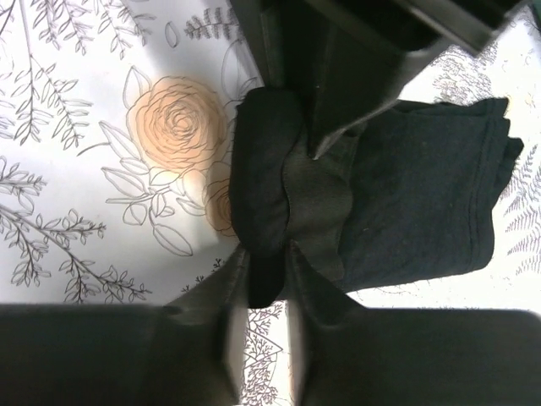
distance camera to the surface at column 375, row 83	8 cm.
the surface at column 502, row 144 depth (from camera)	19 cm.
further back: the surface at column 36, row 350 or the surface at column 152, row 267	The surface at column 152, row 267.
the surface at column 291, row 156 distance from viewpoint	14 cm.
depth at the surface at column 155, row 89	13 cm.
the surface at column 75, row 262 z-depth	13 cm.
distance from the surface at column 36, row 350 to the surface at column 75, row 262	11 cm.
